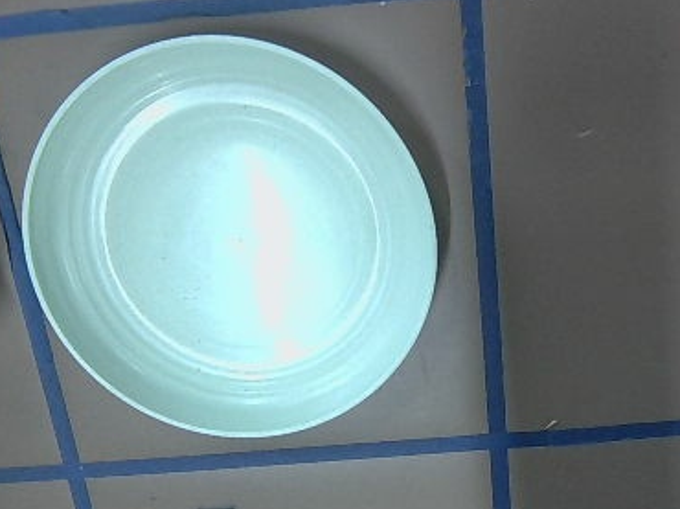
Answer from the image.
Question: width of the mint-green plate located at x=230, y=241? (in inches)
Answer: 8 in, roughly.

